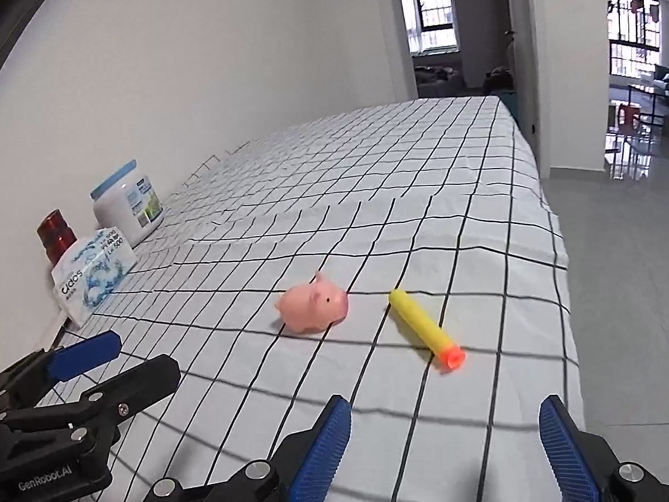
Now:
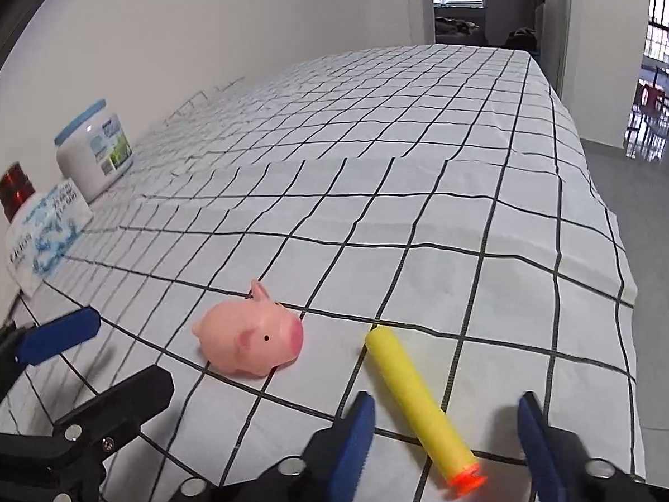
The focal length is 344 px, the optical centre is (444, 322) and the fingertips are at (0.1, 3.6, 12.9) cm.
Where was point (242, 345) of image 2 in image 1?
[313, 303]
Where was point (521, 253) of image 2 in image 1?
[483, 244]
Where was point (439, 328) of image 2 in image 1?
[433, 291]
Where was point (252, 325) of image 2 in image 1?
[319, 291]
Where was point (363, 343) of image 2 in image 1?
[388, 302]
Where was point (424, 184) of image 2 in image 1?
[417, 213]
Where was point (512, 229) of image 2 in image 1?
[477, 232]
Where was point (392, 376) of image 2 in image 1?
[408, 312]
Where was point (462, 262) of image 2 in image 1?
[444, 255]
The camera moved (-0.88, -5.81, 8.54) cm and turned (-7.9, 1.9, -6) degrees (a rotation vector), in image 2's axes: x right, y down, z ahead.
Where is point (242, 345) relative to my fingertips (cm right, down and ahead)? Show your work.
Same point in image 1: (313, 303)
Lens distortion: noticeable, but triangulation still works here
With the camera's turn undone = (313, 303) rotated by (7.9, -1.9, 6) degrees = (302, 239)
Disparity in y = 239 - 345 = -106 px
Pixels from centre = 239 - 322 = -83 px
Depth = (focal length * move down - pixels from centre * move ahead) / disparity = (344 * (-5.81) - (-83) * 8.54) / (-106) = (-1998.64 - (-708.82)) / (-106) = -1289.82 / (-106) = 12.2 cm
Right of the camera ~ -8.2 cm
Down from the camera ~ 0.9 cm
Offset = (right, down, depth) - fingertips = (-8.2, 0.9, 12.2) - (0.1, 3.6, 12.9) = (-8.3, -2.7, -0.7) cm
If I closed now, would that point be between the fingertips? no
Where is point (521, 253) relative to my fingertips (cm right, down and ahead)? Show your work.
Same point in image 1: (483, 244)
Lens distortion: small
With the camera's turn undone = (483, 244) rotated by (7.9, -1.9, 6) degrees = (484, 197)
Disparity in y = 197 - 253 = -56 px
Pixels from centre = 197 - 322 = -125 px
Depth = (focal length * move down - pixels from centre * move ahead) / disparity = (344 * (-5.81) - (-125) * 8.54) / (-56) = (-1998.64 - (-1067.5)) / (-56) = -931.14 / (-56) = 16.6 cm
Right of the camera ~ 3.8 cm
Down from the camera ~ -3.5 cm
Offset = (right, down, depth) - fingertips = (3.8, -3.5, 16.6) - (0.1, 3.6, 12.9) = (3.7, -7.1, 3.7) cm
If I closed now, would that point be between the fingertips? no
